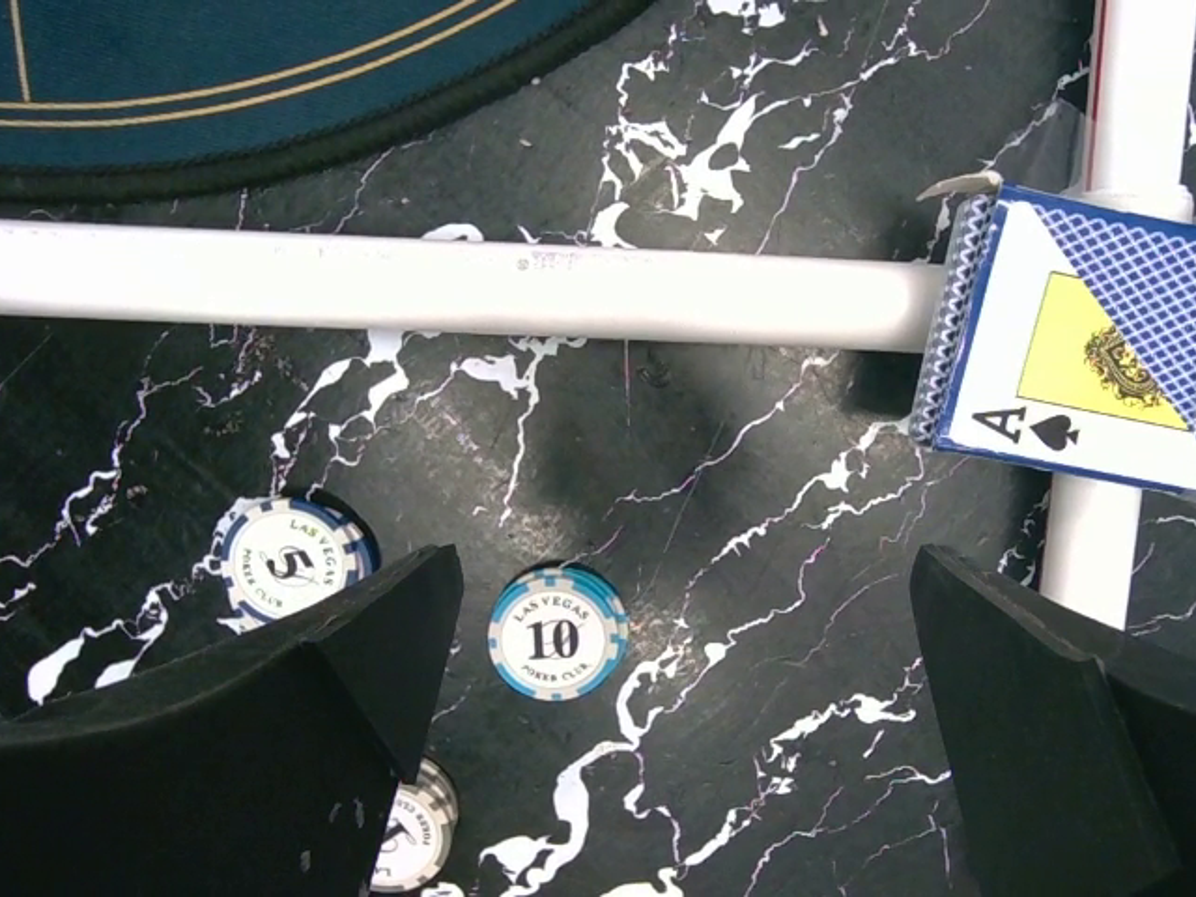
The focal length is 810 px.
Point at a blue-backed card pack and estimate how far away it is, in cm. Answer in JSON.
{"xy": [1131, 326], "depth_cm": 19.8}
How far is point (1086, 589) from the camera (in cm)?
24.3
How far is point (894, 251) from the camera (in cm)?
24.6
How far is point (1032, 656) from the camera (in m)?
0.098
